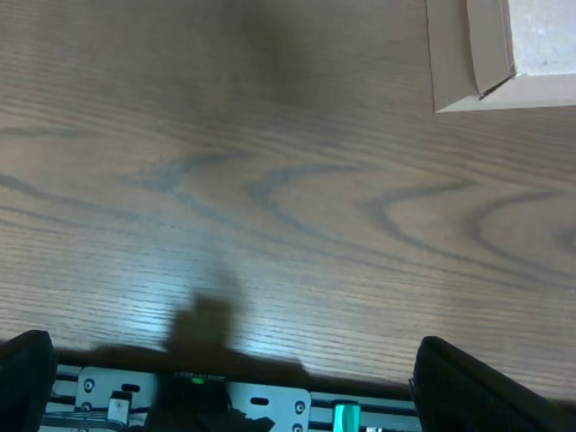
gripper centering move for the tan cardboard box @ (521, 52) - Right by 20.1 centimeters and up by 5.7 centimeters
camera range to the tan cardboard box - 26.7 centimeters
